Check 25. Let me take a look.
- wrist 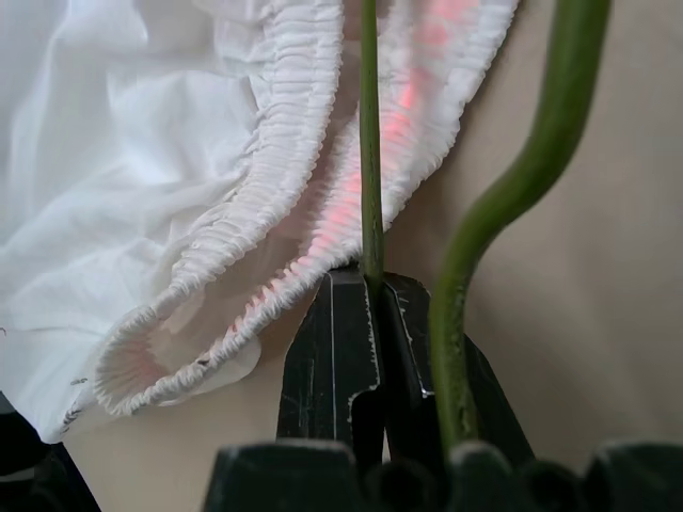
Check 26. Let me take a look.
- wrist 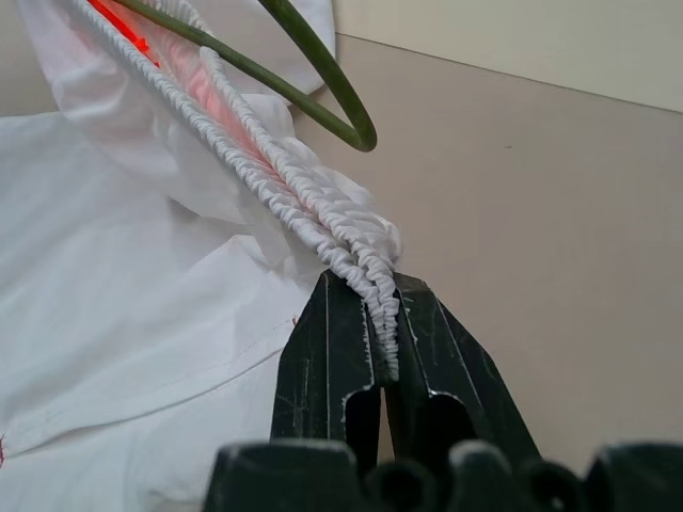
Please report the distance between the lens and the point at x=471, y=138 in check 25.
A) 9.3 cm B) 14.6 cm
A) 9.3 cm
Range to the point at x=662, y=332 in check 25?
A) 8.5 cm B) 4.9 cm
A) 8.5 cm
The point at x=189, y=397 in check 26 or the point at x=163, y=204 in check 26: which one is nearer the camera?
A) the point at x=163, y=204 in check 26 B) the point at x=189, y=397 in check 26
B) the point at x=189, y=397 in check 26
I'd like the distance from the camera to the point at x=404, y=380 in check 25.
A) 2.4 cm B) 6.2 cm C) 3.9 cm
B) 6.2 cm
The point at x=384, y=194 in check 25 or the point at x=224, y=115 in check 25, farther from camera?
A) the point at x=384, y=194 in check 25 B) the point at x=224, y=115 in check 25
B) the point at x=224, y=115 in check 25
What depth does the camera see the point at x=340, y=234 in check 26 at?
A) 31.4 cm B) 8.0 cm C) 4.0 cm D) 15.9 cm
B) 8.0 cm
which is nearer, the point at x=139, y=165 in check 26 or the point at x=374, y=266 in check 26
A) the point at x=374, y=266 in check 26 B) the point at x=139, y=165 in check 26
A) the point at x=374, y=266 in check 26
